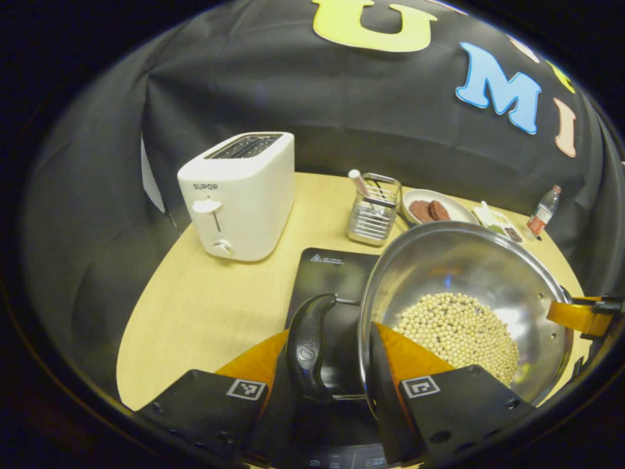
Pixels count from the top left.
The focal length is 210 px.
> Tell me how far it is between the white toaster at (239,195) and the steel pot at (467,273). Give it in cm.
29.5
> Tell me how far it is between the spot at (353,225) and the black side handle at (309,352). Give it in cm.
23.6
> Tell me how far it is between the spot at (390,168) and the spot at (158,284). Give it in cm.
54.0
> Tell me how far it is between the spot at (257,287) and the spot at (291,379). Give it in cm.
19.8
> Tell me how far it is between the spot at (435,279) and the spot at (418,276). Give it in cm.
3.1
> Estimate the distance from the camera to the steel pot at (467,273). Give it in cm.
21.2
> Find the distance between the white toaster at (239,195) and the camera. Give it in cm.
20.6
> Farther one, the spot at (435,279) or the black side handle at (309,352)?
spot at (435,279)
